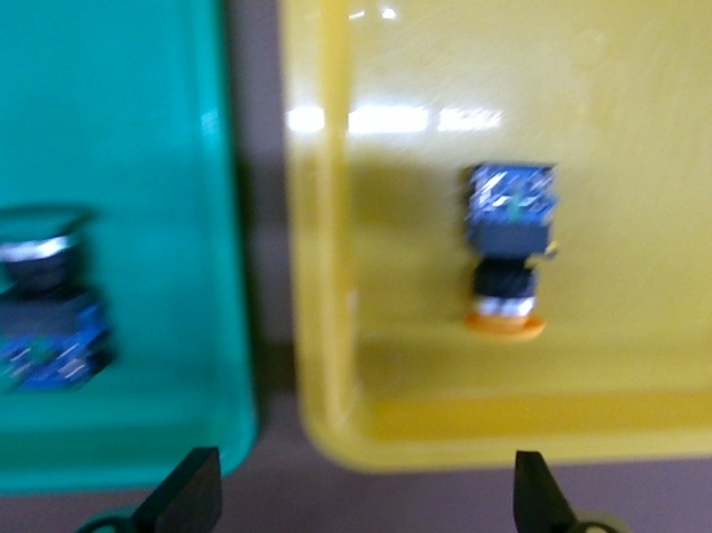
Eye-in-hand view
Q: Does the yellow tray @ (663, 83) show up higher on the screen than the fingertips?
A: yes
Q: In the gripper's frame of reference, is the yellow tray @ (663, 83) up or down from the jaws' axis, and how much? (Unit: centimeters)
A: 14.4 cm up
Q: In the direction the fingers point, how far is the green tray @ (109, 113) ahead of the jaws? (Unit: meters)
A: ~0.073 m
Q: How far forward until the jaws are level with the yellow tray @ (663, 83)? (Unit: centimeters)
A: ~8.7 cm
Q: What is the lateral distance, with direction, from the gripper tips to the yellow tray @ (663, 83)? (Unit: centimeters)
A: 13.3 cm to the right
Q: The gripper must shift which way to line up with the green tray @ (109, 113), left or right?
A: left
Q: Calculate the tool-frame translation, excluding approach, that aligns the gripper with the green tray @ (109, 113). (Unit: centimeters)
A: 11.9 cm to the left / 12.6 cm up
